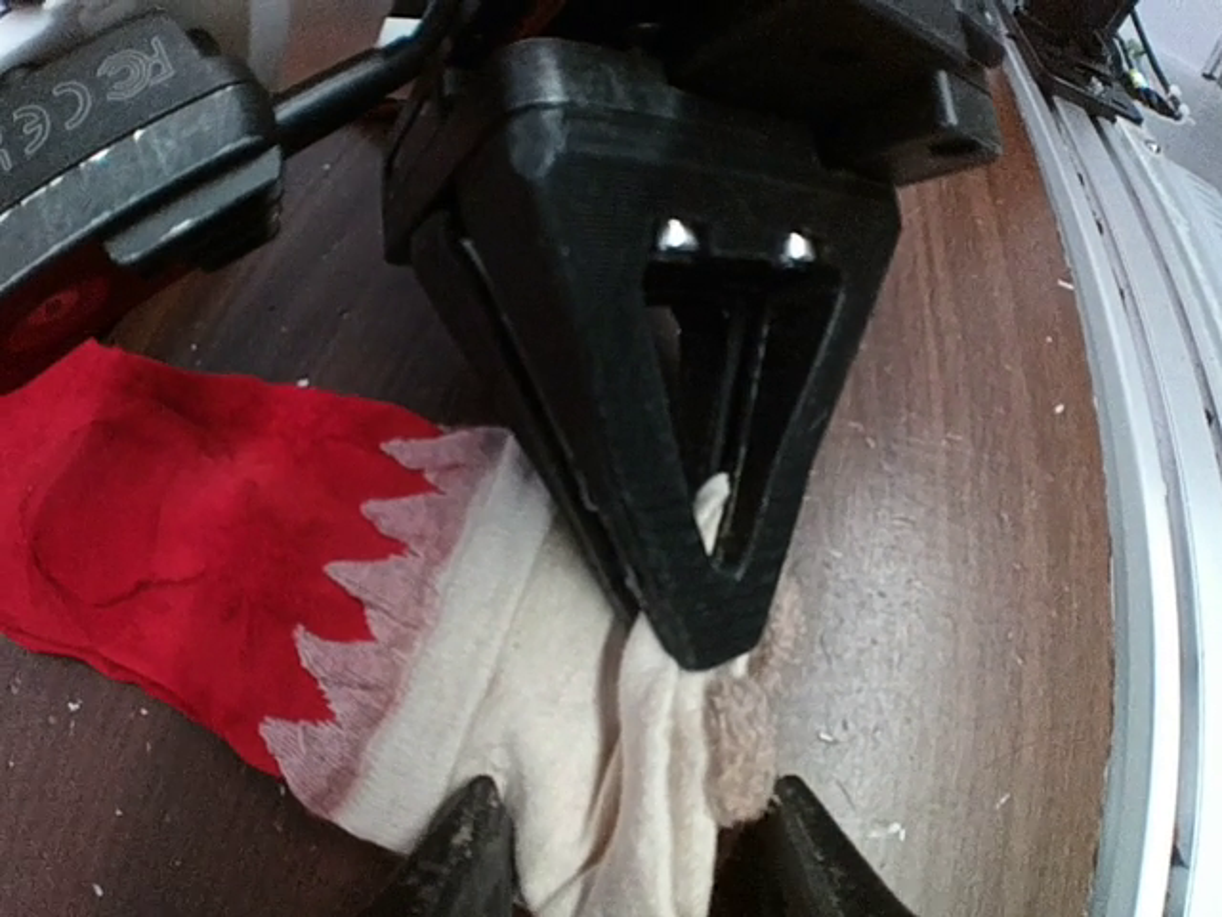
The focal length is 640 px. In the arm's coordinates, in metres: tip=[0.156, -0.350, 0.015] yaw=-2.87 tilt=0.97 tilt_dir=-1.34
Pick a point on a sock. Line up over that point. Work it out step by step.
Sock: pixel (350, 583)
Where the gripper would land: (633, 804)
Gap right in the picture ≈ -0.051 m
Gap up in the picture ≈ 0.036 m
Picture right, in the arm's axes = (cos(yaw), sin(yaw)) = (cos(-2.87), sin(-2.87)) = (-0.963, -0.268)
Picture up, in the arm's axes = (-sin(yaw), cos(yaw)) = (0.268, -0.963)
Move = gap right × picture right + gap up × picture up = -0.051 × (-0.963, -0.268) + 0.036 × (0.268, -0.963) = (0.059, -0.021) m
New position = tip + move = (0.156, -0.350) + (0.059, -0.021) = (0.215, -0.371) m
Length of the move = √(0.059² + (-0.021)²) = 0.063 m
Already lined up (within 0.02 m)? 0.063 ≥ 0.02, so no
